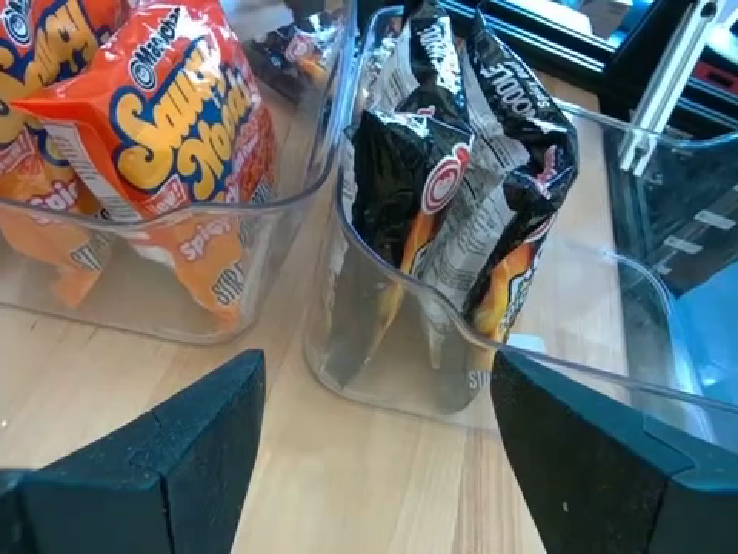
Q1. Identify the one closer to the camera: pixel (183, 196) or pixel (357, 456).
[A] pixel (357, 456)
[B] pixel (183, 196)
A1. B

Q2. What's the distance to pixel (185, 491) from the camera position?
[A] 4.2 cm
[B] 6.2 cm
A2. B

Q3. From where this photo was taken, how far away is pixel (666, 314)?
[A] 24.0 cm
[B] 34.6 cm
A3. B

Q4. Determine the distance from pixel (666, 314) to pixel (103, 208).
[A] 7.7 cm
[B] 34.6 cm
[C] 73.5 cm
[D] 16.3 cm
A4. B

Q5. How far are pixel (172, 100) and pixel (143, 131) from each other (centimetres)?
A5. 2.0 cm.

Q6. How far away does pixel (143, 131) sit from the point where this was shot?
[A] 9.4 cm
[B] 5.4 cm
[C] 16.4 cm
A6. C

